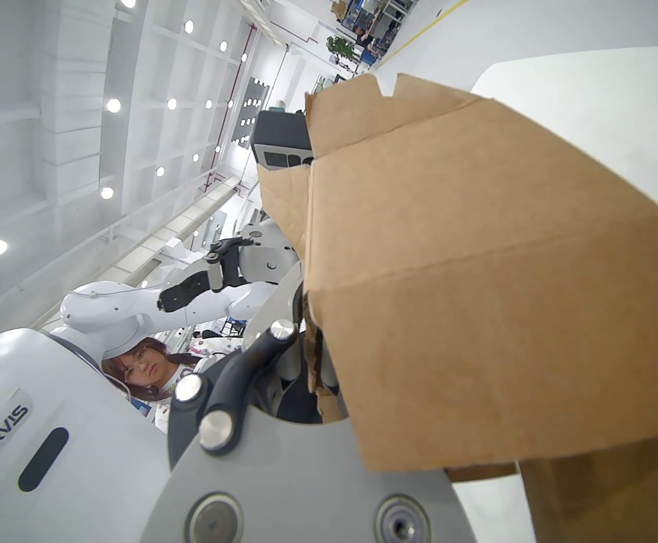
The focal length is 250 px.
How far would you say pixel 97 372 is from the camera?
345mm

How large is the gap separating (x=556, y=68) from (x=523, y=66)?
0.073 m

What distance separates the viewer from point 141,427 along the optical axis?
1.117 ft

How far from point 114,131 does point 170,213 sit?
2.291m

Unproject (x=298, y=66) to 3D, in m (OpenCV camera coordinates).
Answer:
(-0.555, -4.496, 5.727)

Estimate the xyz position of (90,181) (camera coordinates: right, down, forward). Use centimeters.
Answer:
(-382.7, -119.2, 383.7)

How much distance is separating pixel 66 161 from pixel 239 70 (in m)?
4.363

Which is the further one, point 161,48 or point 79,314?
point 161,48

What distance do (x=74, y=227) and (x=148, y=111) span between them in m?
2.342

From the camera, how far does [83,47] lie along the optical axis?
282.3cm

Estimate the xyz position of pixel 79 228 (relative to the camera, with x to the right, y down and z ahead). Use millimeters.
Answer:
(-4084, -438, 3911)

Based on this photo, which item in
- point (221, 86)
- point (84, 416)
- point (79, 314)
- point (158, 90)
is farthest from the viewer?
point (221, 86)

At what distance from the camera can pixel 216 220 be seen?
607.3cm

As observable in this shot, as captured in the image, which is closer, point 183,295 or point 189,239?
point 183,295

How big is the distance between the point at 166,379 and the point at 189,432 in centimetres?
104.6

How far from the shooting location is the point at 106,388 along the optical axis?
330mm

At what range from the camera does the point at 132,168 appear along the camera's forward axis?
440.4 centimetres

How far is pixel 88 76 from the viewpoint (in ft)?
10.163

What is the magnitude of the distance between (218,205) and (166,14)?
3.629 m

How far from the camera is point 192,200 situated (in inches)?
248.67

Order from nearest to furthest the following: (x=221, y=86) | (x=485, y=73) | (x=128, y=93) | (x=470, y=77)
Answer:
(x=485, y=73) < (x=470, y=77) < (x=128, y=93) < (x=221, y=86)

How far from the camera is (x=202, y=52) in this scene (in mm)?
4592

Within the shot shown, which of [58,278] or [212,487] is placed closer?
[212,487]
